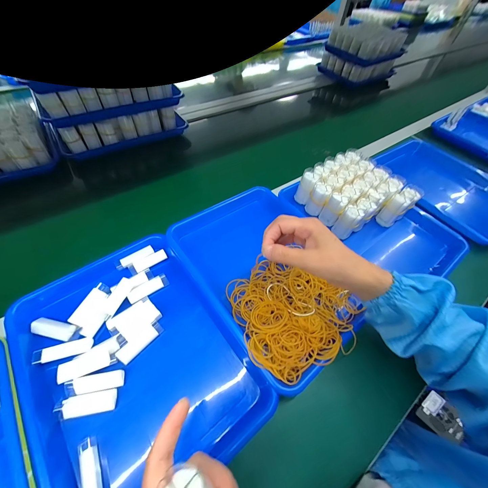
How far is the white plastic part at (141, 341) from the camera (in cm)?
32.1
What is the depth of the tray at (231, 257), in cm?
40.7
